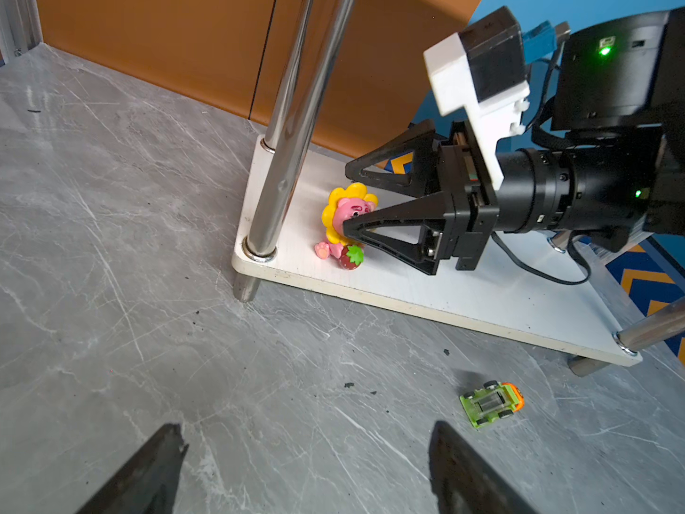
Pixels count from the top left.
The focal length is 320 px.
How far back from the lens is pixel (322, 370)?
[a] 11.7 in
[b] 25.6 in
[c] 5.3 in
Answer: a
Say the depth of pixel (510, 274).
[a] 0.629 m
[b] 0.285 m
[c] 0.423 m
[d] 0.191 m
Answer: c
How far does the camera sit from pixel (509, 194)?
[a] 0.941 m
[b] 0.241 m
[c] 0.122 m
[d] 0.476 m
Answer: b
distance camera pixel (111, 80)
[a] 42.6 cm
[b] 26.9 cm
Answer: a
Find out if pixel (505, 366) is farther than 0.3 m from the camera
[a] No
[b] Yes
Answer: b
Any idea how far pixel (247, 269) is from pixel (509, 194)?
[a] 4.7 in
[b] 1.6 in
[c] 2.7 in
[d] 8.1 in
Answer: d
